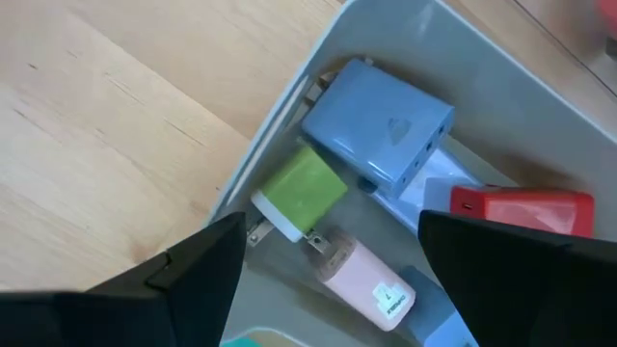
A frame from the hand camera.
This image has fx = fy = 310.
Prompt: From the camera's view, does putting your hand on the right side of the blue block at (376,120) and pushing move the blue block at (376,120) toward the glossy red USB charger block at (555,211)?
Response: No.

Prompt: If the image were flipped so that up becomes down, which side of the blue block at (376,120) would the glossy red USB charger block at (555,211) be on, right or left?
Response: Right.

